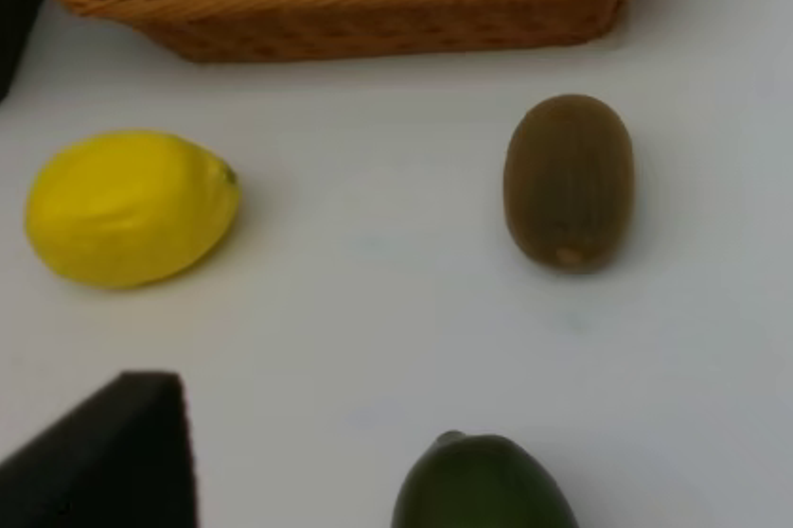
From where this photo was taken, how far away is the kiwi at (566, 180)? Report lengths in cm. Approx. 44.3 cm.
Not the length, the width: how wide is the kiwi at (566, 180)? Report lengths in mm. Approx. 52 mm.
